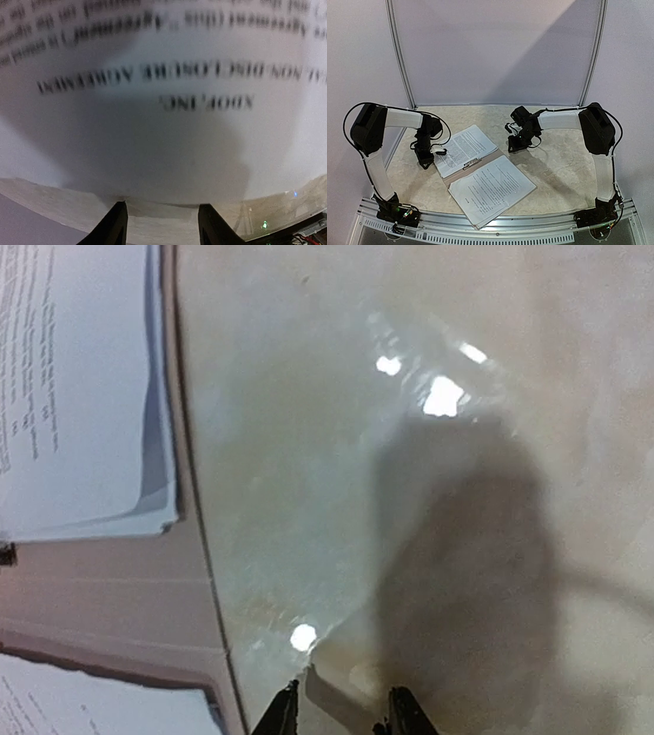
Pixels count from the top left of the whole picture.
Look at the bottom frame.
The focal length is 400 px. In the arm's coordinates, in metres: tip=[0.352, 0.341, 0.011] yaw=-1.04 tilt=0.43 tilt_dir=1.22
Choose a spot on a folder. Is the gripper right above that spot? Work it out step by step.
Folder: pixel (100, 595)
Where the gripper would land: (346, 697)
Gap right in the image ≈ -0.086 m
Gap up in the image ≈ 0.019 m
Image right, in the arm's axes = (cos(yaw), sin(yaw)) = (cos(-1.04), sin(-1.04)) = (0.506, -0.862)
Image up, in the arm's axes = (-sin(yaw), cos(yaw)) = (0.862, 0.506)
Move = gap right × image right + gap up × image up = -0.086 × (0.506, -0.862) + 0.019 × (0.862, 0.506) = (-0.027, 0.084) m
Target = tip + move = (0.352, 0.341) + (-0.027, 0.084) = (0.325, 0.425) m
Length of the move = √((-0.027)² + 0.084²) = 0.088 m
Lined up (within 0.02 m)? 0.088 ≥ 0.02, so no
